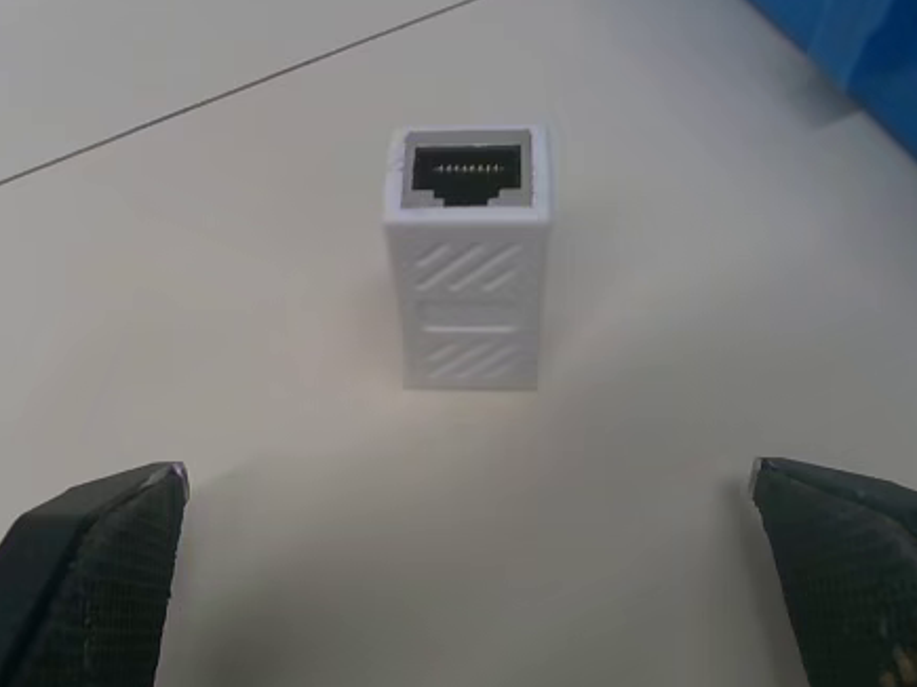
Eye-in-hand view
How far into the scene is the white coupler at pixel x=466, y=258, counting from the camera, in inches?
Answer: ~4.1 inches
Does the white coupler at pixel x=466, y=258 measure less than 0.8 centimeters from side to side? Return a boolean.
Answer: false
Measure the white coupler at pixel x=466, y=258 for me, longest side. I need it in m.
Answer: ~0.038 meters
